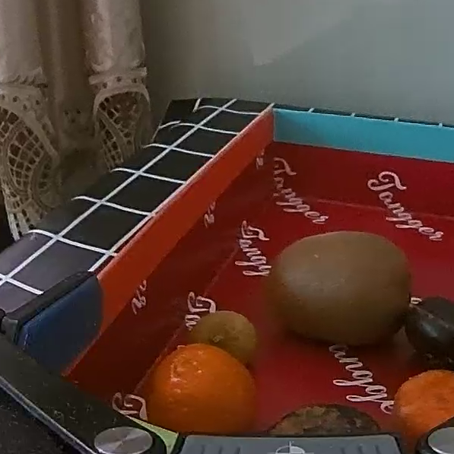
With the origin at the orange at <200, 388> and x increasing to the left in the image, is the dark wrinkled fruit at <441, 327>'s x coordinate negative or positive?
negative
Which half of the photo should I crop off to keep the dark wrinkled fruit at <441, 327>, right or left?
left
If a person has spotted the brown fruit at <339, 286>, is looking leftward in the picture the right advice for finding the orange at <200, 388>?
yes
